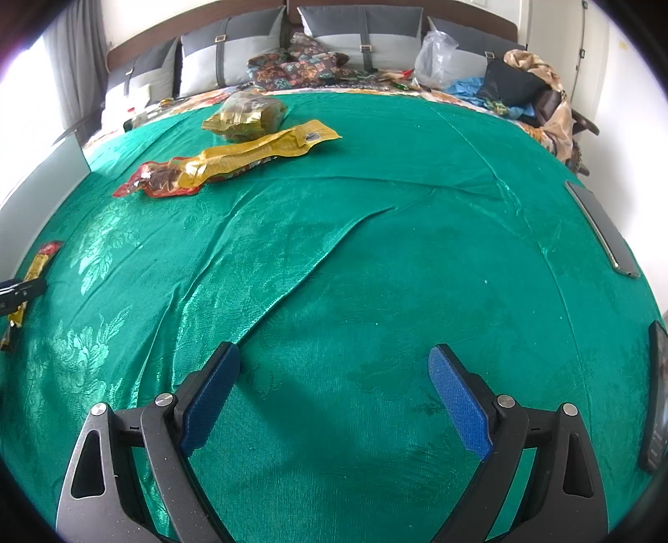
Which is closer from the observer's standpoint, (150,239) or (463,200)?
(150,239)

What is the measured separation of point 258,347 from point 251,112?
0.772 ft

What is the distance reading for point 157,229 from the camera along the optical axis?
176 millimetres

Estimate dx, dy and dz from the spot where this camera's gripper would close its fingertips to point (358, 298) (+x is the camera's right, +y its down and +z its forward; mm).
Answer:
(13, -25, 5)

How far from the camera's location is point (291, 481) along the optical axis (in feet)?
0.264

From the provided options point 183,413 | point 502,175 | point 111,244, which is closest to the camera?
point 183,413

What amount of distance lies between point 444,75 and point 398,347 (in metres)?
1.248

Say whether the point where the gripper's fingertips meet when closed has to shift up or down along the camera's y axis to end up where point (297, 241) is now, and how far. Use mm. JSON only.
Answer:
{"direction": "up", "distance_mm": 58}

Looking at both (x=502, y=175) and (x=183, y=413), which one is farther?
(x=502, y=175)

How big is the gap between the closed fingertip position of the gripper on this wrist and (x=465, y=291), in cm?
8.2

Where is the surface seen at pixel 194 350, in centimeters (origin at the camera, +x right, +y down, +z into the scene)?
(-7.0, 3.8, 11.5)

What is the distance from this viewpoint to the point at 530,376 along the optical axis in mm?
101

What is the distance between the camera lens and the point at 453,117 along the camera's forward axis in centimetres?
34.8

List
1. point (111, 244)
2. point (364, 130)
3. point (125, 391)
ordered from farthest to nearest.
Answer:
point (364, 130), point (111, 244), point (125, 391)

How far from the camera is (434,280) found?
0.141 metres

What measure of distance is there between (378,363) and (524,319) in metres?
0.096

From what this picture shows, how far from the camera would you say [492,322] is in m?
0.123

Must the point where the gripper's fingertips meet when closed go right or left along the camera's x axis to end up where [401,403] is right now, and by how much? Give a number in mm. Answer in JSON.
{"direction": "right", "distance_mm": 30}

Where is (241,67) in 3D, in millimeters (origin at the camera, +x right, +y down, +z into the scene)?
(-412, -953, 832)

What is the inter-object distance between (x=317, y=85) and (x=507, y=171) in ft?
2.578

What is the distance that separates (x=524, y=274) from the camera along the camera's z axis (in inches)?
5.61

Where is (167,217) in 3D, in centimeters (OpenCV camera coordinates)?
(-14.1, -5.0, 18.4)

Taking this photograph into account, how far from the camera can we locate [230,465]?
83 millimetres

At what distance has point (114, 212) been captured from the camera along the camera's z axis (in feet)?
0.654

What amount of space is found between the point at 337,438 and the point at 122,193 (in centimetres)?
30.6

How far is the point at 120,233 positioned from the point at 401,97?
0.512 metres
